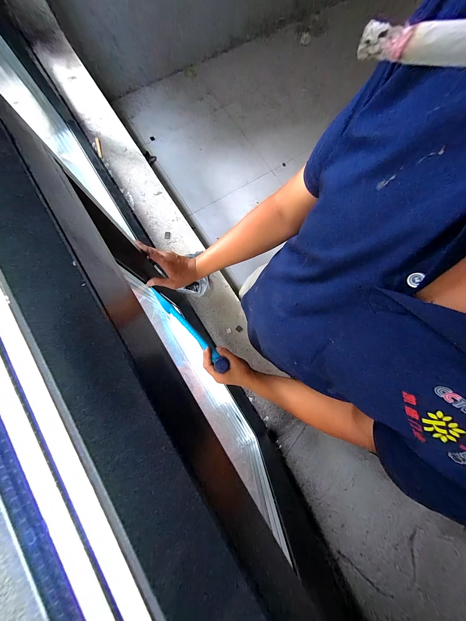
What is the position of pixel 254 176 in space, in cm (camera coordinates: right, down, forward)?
(19.4, -121.5, 177.8)

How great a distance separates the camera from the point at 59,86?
1.024 m

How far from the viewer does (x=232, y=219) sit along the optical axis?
1.611 m

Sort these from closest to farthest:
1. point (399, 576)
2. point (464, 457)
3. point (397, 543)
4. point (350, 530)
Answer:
point (464, 457), point (399, 576), point (397, 543), point (350, 530)

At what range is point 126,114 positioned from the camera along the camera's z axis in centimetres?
170.1

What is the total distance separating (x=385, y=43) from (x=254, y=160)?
2.064 meters

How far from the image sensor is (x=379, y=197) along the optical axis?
0.171 meters

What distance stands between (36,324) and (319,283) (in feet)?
0.824

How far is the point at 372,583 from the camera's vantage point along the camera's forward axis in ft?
0.904

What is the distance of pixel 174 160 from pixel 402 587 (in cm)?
230.0

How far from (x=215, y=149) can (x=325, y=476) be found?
2190mm

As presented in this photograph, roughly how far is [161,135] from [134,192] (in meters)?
1.208

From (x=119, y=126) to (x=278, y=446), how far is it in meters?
1.638

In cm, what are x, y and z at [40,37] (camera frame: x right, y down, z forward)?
(-102.9, -146.3, 105.5)

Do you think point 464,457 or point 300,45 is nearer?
point 464,457

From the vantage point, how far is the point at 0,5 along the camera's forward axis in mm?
914

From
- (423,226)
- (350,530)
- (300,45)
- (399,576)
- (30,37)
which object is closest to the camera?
(423,226)

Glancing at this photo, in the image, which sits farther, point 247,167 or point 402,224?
point 247,167

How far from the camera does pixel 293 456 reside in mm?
604

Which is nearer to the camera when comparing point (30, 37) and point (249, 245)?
point (249, 245)

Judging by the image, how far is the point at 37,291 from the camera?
99 millimetres

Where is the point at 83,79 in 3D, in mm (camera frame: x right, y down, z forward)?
(-802, -1242, 1058)

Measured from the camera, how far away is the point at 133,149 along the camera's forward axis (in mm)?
980
